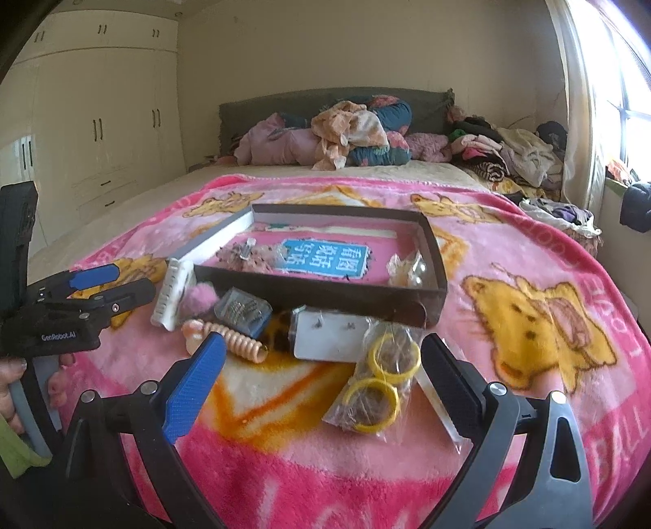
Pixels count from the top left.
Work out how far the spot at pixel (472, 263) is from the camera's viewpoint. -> roughly 0.289 metres
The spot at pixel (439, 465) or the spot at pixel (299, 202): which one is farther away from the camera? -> the spot at pixel (299, 202)
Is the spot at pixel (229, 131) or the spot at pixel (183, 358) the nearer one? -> the spot at pixel (183, 358)
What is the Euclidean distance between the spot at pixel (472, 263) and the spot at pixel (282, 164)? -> roughly 1.305 metres
